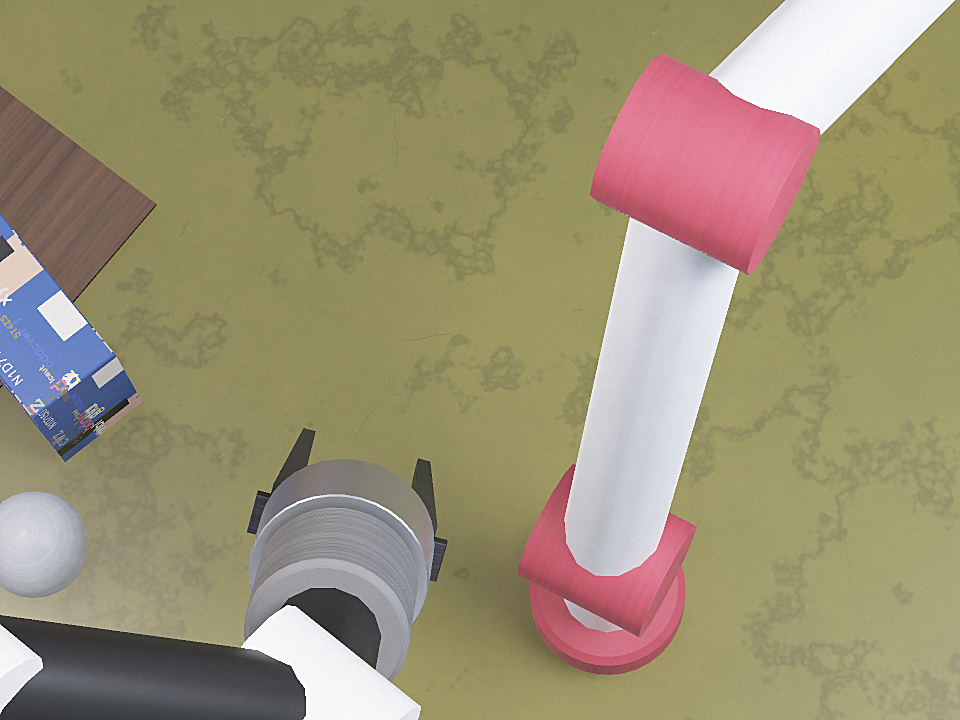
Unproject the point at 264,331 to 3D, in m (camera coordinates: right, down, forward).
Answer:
(-0.119, -0.016, 1.604)

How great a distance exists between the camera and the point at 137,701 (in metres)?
1.106

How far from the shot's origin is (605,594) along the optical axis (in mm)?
1409

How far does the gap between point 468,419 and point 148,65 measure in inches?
10.99

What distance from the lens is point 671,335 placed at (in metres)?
1.189

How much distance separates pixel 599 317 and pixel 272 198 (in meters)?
0.196

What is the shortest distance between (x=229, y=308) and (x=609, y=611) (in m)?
0.318

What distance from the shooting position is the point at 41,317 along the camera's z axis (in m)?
1.511

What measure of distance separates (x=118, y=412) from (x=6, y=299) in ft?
0.334

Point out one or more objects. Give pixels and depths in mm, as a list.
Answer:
- ball (40, 544): 1519 mm

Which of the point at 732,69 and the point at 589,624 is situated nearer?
the point at 732,69

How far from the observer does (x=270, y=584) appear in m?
1.244

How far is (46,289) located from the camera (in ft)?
4.970

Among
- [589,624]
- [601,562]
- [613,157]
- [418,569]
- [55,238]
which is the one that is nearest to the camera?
[613,157]

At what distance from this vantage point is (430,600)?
155.8cm

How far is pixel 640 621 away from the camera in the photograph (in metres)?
1.409

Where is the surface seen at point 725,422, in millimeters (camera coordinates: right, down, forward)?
(134, 34, 1578)

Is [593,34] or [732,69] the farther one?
[593,34]
